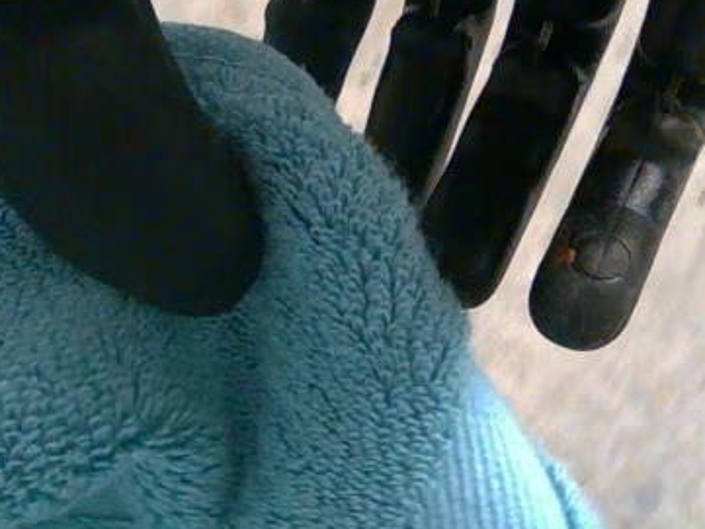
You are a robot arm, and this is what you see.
1. What's the distance from my viewpoint to point (698, 217)?
Approximately 0.561 meters.
2. How far off is point (655, 430) from point (678, 422)?
Approximately 0.019 meters.
3. What's the spatial distance between point (512, 336) and point (547, 207)?
Approximately 0.095 meters.
4. How far is point (680, 250) from where the picture was taken?
Approximately 0.563 meters.
5. What's the depth of point (682, 237) in this frame?
Approximately 0.562 meters.
6. Estimate depth: point (547, 207).
Approximately 0.551 meters.
7. How far away from the viewer does point (655, 430) sit?
Approximately 0.575 meters.
